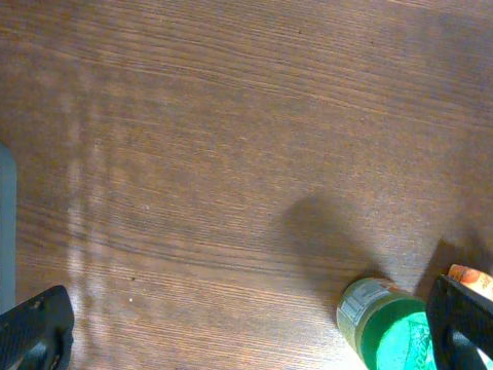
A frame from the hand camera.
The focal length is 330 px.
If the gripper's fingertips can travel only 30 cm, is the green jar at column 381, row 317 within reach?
yes

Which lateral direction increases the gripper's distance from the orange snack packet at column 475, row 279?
left

